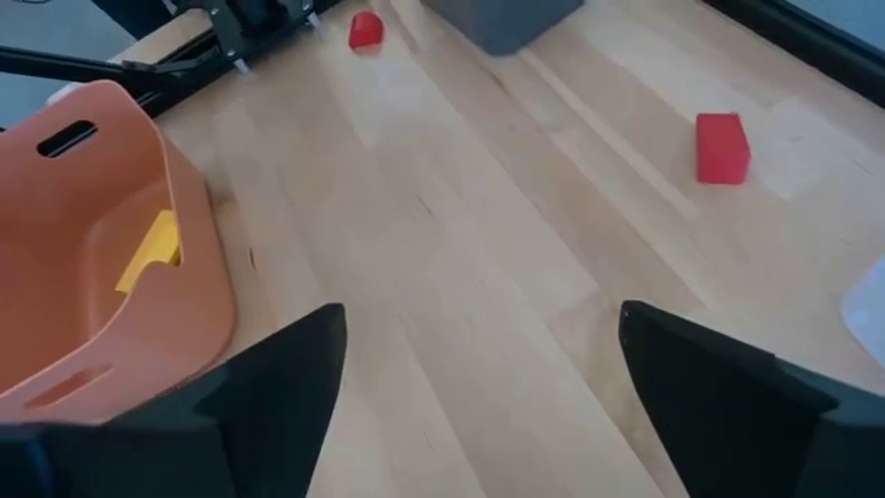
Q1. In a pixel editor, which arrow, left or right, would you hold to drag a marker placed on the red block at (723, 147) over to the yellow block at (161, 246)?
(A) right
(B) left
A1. B

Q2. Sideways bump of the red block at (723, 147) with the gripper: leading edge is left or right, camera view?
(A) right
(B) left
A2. A

